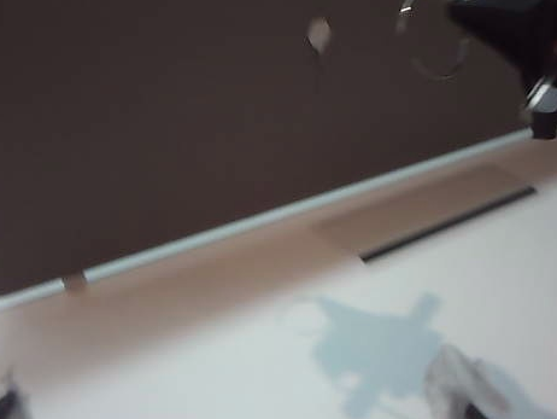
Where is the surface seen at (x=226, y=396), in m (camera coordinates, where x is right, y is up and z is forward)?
(-0.048, -0.173, 0.513)

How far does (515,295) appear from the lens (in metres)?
0.654

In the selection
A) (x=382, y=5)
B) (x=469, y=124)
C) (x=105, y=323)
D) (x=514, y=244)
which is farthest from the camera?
(x=469, y=124)

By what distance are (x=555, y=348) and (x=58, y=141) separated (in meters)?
0.547

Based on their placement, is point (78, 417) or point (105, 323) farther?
point (105, 323)

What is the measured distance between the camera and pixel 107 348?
0.553 metres

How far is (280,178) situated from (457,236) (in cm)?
25.8

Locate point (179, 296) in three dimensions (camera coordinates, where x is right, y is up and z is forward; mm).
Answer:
(-112, -98, 621)

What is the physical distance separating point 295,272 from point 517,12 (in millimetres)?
424

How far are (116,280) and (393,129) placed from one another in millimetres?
431

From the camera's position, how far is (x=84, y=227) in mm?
580

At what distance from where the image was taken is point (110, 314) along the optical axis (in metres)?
0.591

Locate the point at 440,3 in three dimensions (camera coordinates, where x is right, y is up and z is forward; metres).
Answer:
(0.214, 0.273, 0.716)

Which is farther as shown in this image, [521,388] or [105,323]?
[105,323]

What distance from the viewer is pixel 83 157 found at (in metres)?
0.540

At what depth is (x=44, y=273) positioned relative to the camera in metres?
0.580

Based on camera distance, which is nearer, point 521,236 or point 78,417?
point 78,417

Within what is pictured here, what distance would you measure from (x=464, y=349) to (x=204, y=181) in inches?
13.33

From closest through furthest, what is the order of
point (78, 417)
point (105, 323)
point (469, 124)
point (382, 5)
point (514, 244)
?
point (78, 417) < point (105, 323) < point (382, 5) < point (514, 244) < point (469, 124)

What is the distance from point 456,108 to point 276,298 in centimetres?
44.1

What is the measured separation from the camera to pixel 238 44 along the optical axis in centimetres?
57.6

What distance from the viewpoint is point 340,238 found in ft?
2.394

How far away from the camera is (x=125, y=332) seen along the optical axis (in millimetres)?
571
